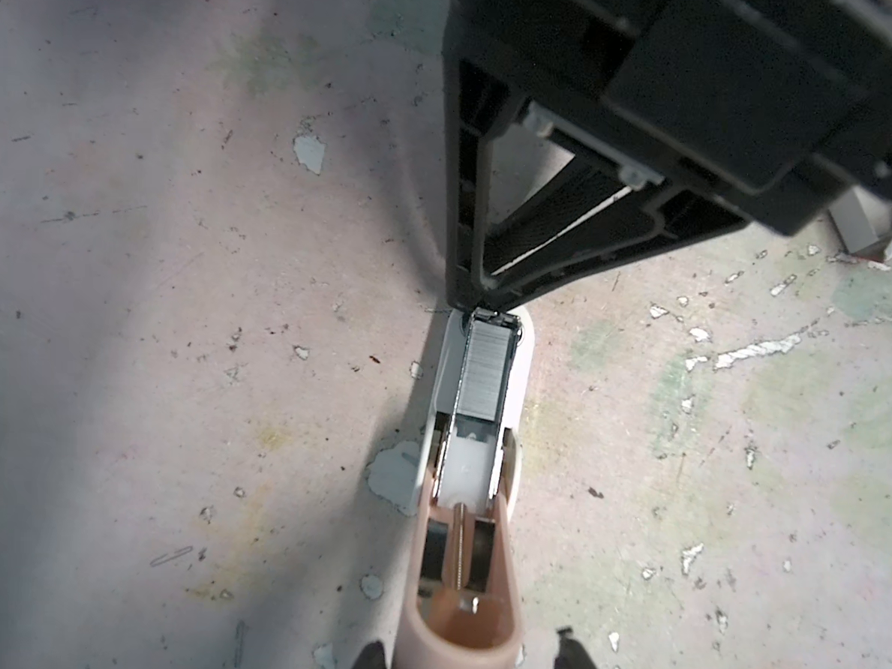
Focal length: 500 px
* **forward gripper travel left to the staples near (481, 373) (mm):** 77
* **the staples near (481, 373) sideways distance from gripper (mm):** right: 6
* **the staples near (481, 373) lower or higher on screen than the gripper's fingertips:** higher
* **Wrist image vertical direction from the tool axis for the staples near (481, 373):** up
